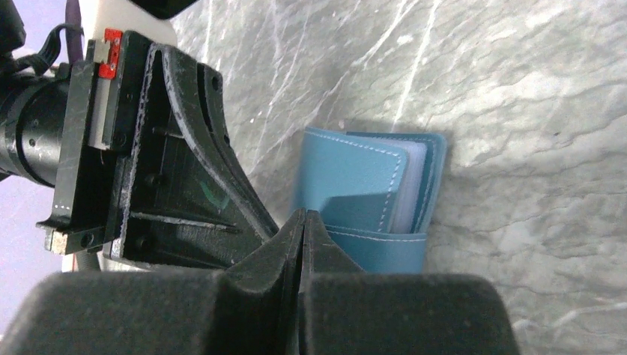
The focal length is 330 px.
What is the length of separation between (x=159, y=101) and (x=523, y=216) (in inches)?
6.15

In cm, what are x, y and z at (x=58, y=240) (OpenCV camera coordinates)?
(-10.1, 2.5, 13.0)

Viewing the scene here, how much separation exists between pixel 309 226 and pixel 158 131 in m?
0.084

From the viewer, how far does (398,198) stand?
5.12 inches

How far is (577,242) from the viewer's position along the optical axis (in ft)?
0.342

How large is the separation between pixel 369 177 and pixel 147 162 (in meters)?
0.099

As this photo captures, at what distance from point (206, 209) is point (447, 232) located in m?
0.109

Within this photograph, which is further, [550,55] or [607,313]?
[550,55]

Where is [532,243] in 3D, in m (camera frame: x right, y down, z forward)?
(0.078, 0.024, 0.113)

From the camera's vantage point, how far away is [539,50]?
12.0 cm

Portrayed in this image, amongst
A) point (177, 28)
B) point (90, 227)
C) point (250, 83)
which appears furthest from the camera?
point (177, 28)

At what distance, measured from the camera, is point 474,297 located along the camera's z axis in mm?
31

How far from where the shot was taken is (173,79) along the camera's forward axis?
13.9cm

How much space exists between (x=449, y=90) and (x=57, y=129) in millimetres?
176

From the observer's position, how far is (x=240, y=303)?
4.1 centimetres

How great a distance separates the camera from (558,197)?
11.0 cm

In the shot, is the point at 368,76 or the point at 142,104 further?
the point at 368,76

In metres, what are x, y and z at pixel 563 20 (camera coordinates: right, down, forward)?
(0.092, -0.057, 0.116)

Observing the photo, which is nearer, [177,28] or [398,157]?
[398,157]

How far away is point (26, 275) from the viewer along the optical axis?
1.968 feet

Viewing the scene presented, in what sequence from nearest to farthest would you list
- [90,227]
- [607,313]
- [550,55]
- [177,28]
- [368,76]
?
[607,313], [550,55], [90,227], [368,76], [177,28]

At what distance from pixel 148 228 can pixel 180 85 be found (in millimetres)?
68

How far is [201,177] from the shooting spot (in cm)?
15.3
